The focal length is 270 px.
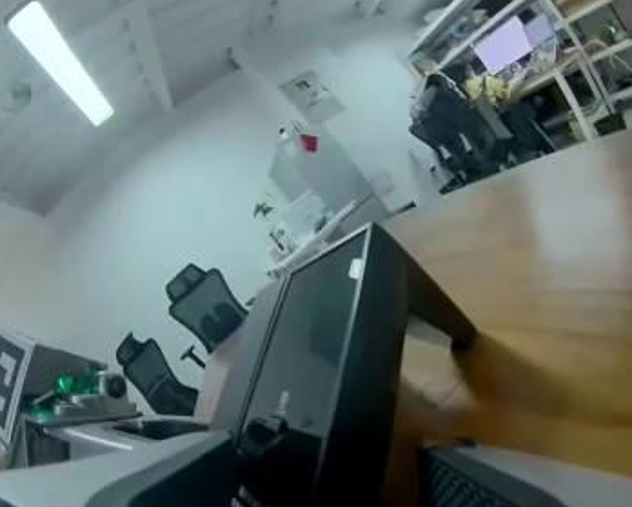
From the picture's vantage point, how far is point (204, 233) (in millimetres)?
2579

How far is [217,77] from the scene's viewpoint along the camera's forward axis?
2853 mm

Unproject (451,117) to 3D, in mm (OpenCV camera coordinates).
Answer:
(1063, -1124, 2007)

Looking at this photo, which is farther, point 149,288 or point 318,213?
point 149,288

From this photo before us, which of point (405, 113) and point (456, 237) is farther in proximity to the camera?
point (405, 113)

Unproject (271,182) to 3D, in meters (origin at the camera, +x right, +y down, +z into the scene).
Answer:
(-0.453, -0.732, 2.801)

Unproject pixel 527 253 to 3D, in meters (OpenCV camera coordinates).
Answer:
(0.167, -0.006, 0.186)

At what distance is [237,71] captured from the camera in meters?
2.84

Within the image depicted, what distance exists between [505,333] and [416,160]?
11.134 ft

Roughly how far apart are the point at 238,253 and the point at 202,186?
76.0 centimetres

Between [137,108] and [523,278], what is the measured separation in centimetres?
338.2

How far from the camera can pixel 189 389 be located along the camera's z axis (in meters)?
1.79

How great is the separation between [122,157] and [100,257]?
1.02 m

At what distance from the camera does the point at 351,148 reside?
2883mm

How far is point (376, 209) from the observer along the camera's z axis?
2416 mm

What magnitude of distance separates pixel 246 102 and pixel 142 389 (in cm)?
297.5

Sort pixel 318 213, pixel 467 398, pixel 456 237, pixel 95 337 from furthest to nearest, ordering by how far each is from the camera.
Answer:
pixel 95 337, pixel 318 213, pixel 456 237, pixel 467 398

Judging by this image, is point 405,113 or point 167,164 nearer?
point 167,164

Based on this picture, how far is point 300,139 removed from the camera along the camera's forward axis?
2.32 meters

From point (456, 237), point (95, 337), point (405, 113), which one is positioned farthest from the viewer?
point (405, 113)

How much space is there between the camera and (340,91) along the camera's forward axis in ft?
9.72

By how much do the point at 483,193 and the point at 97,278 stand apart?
120.04 inches

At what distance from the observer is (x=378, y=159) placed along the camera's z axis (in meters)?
2.96
